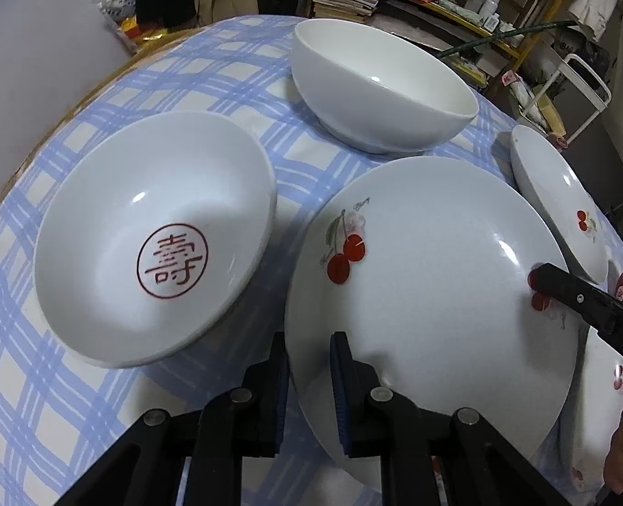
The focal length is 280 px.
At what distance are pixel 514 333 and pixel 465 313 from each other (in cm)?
4.4

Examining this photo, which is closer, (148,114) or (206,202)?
(206,202)

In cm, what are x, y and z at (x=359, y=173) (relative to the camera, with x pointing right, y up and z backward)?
(2.9, 4.9, -16.9)

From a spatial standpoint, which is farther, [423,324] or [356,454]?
[423,324]

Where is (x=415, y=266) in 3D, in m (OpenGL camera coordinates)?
(0.059, -0.007, -0.155)

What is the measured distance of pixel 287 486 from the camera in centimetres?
10.1

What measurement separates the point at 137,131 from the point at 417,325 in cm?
17.6

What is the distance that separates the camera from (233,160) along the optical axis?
0.114 metres

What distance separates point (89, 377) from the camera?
100 mm

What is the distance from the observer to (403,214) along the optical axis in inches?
6.22

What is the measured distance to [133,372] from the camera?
0.107 m

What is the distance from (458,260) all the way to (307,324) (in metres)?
0.106

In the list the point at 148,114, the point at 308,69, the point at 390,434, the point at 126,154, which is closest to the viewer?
the point at 390,434

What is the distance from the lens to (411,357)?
13.6 cm

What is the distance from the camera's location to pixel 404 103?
0.399ft

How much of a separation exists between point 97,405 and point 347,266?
0.489 feet

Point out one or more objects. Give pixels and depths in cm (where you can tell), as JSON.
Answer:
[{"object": "red character", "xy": [170, 259], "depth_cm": 12.7}, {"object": "large white cherry plate", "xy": [426, 282], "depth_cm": 15.3}, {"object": "round table", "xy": [86, 429]}]

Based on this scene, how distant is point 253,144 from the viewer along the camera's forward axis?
3.98 inches
